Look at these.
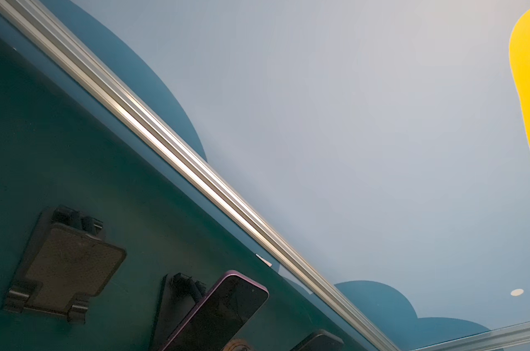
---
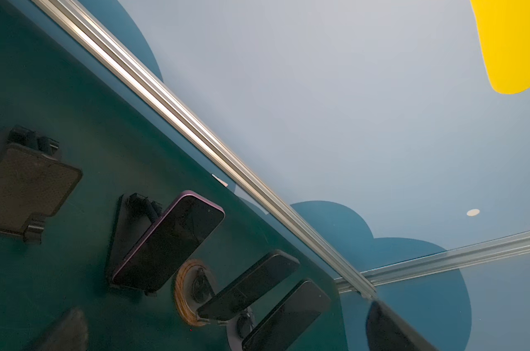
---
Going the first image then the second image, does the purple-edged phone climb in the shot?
yes

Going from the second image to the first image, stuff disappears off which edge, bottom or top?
bottom

